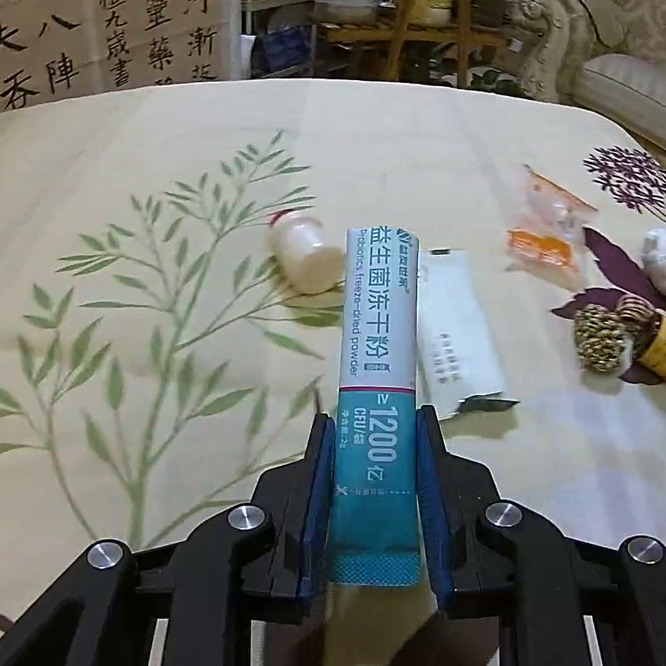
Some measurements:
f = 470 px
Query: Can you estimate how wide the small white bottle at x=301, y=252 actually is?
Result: 0.023 meters.
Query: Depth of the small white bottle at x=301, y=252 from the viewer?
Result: 0.190 meters.
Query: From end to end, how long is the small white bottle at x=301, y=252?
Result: 0.039 meters.
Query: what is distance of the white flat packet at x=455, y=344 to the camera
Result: 0.179 meters.
